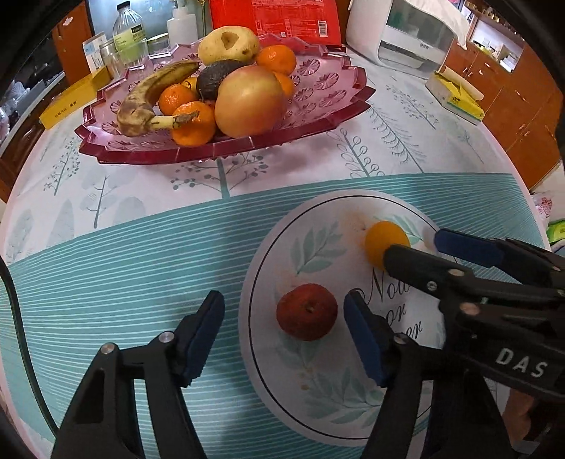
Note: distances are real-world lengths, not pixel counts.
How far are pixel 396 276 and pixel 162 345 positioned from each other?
0.385ft

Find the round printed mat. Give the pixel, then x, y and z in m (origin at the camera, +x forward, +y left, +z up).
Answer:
[318,399], at (0.109, -0.024, -0.102)

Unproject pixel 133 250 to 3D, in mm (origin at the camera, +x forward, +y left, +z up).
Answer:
(139, 113, -8)

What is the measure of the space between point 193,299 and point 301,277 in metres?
0.073

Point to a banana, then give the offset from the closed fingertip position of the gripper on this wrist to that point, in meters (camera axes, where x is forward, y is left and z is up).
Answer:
(155, 95), offset (0.025, 0.125, 0.179)

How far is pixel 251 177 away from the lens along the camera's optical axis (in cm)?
17.2

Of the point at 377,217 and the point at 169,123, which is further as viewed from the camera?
the point at 377,217

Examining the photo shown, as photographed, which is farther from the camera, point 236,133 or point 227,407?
point 236,133

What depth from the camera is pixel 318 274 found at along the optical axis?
0.144m

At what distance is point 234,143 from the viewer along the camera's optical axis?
9.3 centimetres

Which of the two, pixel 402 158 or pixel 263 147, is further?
pixel 402 158

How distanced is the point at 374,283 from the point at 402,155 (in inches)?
6.16

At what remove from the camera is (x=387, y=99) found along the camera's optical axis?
10.38 inches

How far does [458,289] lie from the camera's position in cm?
6.3

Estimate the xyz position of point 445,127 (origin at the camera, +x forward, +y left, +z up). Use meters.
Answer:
(0.260, -0.286, 0.194)

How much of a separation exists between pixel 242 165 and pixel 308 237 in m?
0.085

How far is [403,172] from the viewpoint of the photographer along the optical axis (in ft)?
0.635

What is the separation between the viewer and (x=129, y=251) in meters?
0.138

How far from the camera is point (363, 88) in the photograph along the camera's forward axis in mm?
134
